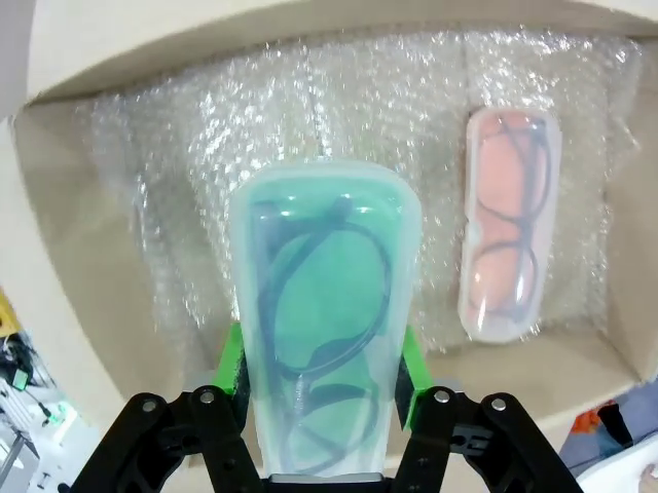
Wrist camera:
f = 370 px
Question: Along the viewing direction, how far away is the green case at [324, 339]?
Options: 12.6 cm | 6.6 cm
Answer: 12.6 cm

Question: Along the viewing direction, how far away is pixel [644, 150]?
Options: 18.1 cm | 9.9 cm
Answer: 18.1 cm

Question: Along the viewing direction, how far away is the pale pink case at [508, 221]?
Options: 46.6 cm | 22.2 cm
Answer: 22.2 cm

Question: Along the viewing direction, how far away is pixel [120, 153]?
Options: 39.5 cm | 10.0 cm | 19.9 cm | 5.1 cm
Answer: 19.9 cm

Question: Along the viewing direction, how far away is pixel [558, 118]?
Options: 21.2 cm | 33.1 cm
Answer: 21.2 cm

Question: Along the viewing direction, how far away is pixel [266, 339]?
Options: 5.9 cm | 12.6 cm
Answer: 12.6 cm

